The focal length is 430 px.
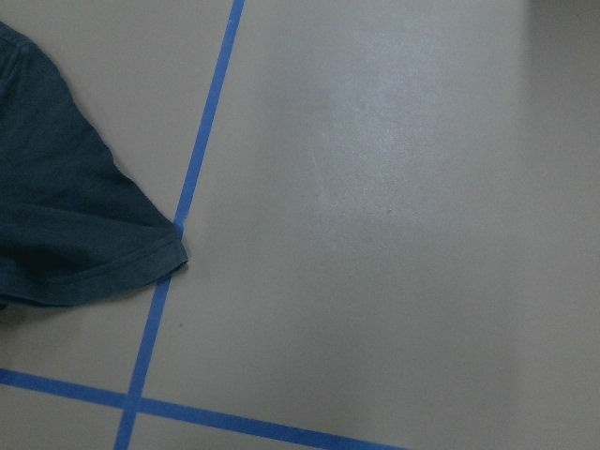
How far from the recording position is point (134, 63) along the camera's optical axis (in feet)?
1.231

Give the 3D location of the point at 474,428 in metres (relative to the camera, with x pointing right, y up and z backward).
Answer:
(0.115, -0.136, -0.286)

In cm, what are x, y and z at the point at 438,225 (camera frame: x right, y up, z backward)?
(10.2, -0.1, -32.4)

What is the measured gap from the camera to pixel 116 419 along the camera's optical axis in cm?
29.7

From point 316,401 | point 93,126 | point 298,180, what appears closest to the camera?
point 316,401

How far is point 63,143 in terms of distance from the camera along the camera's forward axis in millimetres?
356

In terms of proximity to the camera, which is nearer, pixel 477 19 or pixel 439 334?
pixel 439 334

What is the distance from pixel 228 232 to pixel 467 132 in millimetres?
204

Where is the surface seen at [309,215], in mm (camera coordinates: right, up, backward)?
(7, 6, -331)

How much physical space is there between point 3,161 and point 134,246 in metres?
0.143

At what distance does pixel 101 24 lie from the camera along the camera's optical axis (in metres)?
0.388

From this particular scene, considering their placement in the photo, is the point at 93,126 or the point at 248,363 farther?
the point at 93,126

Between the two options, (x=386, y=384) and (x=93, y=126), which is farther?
(x=93, y=126)

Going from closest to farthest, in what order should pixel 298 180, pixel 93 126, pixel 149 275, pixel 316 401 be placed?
pixel 316 401 → pixel 149 275 → pixel 298 180 → pixel 93 126

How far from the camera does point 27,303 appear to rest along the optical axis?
309 mm

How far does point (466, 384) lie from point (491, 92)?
22.8 centimetres

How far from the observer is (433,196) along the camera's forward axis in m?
0.330

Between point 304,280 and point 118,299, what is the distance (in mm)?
138

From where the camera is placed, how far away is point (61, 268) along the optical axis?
1.062 ft

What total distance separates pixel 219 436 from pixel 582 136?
13.78 inches

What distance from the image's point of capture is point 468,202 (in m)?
0.328

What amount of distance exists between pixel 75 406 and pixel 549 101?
16.70 inches

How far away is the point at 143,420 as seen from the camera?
29.6 centimetres
